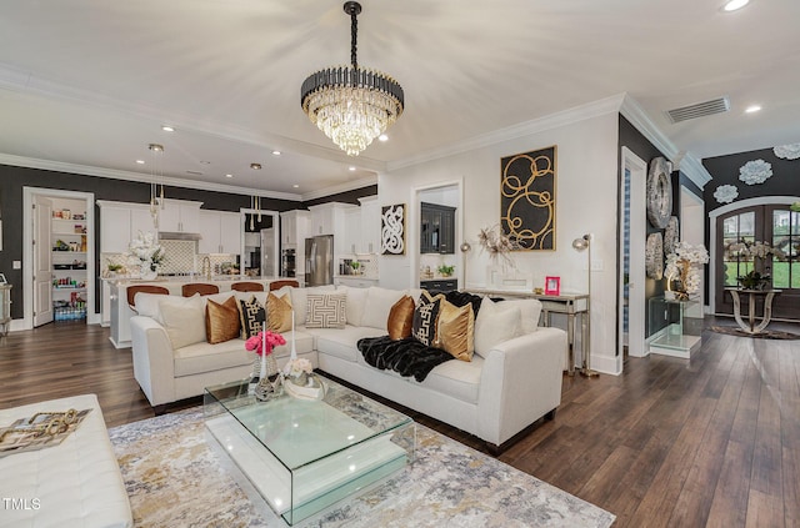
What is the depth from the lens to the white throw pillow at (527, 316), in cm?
295.1
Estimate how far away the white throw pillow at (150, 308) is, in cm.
340.8
